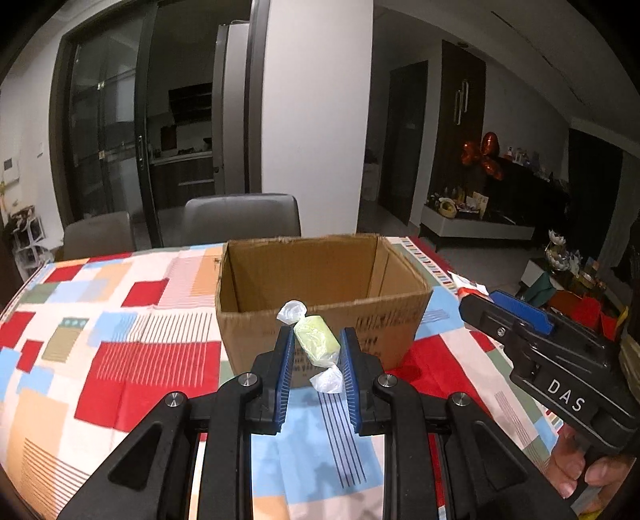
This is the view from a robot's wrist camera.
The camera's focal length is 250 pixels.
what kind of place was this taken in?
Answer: it looks like the inside of a home, with a dining area by a sliding glass door.
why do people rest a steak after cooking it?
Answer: so it keeps its juices
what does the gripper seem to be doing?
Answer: moving a small wrapped item into or out of a box
How much further away from here is pixel (x=152, y=238) than pixel (x=183, y=334) (inches)? Just the number.
Answer: 40.1
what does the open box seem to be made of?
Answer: brown cardboard
